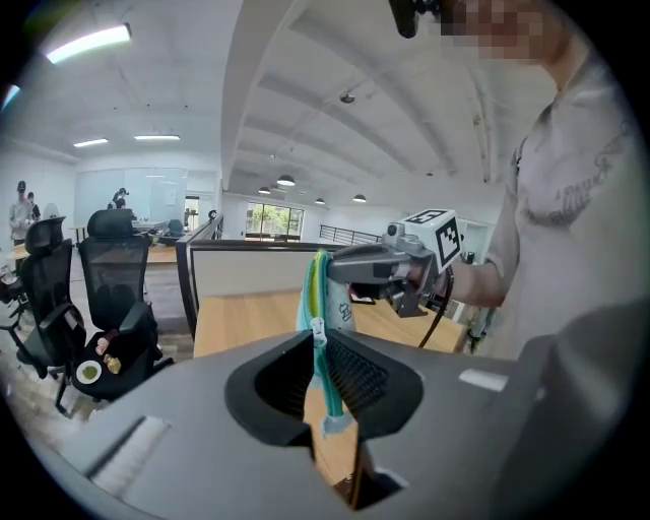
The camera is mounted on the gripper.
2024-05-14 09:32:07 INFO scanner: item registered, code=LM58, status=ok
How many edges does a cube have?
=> Twelve edges.
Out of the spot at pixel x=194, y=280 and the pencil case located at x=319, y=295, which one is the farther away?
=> spot at pixel x=194, y=280
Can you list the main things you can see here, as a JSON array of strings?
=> ["office chairs", "wooden desk", "desk divider", "teal zippered pouch", "gripper", "cube with black-and-white markers", "people", "ceiling lights", "window", "plate"]
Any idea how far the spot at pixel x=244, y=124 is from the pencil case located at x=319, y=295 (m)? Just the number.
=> 5.19
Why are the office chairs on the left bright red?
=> The office chairs on the left are actually black, not bright red.
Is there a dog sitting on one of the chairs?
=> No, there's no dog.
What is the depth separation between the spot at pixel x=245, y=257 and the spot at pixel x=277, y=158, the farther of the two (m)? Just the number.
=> 4.37
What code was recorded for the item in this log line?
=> The code recorded was LM58.
